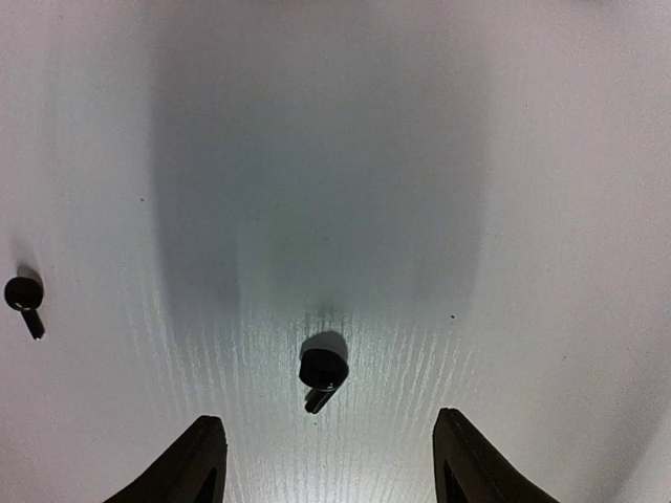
(1) From the tips of the fingers, how far is it to the black earbud @ (x=24, y=292)?
A. 7 centimeters B. 14 centimeters
Solution: B
